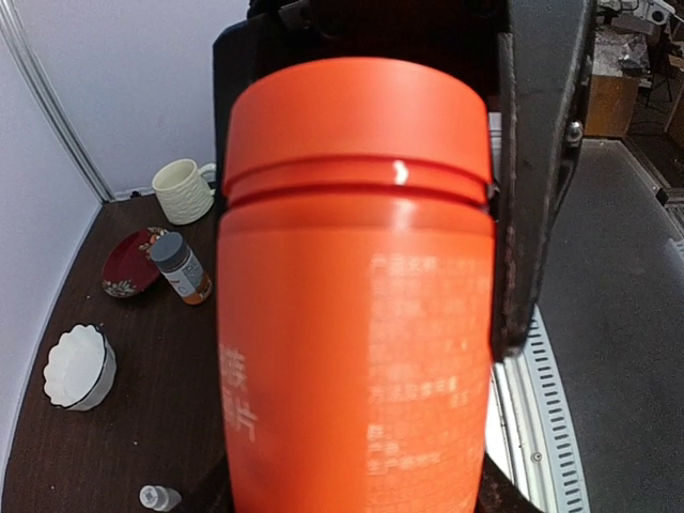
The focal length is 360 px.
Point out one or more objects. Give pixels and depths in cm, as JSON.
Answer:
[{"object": "white scalloped bowl", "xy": [77, 367], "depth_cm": 43.3}, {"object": "cream mug", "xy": [184, 190], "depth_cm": 56.5}, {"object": "orange bottle", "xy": [353, 321], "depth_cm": 4.3}, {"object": "grey-capped brown bottle", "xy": [182, 267], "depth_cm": 43.9}, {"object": "red plate", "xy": [130, 262], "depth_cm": 56.6}]

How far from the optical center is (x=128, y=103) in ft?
1.928

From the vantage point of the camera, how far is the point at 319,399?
1.73 inches

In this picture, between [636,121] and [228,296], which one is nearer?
[228,296]

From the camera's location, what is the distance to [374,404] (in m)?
0.043

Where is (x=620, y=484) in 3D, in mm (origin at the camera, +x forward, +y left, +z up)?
(279, -307, -247)

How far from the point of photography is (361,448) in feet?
0.142

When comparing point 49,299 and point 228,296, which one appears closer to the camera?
point 228,296

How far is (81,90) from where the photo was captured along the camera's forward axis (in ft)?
1.781

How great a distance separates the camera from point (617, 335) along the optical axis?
39.2 centimetres

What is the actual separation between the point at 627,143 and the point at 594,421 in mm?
684

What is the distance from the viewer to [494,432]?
0.350m

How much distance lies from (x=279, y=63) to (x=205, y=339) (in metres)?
0.449

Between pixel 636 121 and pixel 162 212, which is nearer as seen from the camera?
pixel 162 212

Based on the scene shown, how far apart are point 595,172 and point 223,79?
743 millimetres

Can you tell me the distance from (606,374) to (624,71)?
63.6cm

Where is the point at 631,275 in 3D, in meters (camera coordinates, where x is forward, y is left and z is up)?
(0.443, -0.434, -0.011)

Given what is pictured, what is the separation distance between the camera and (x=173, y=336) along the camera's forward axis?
0.472m
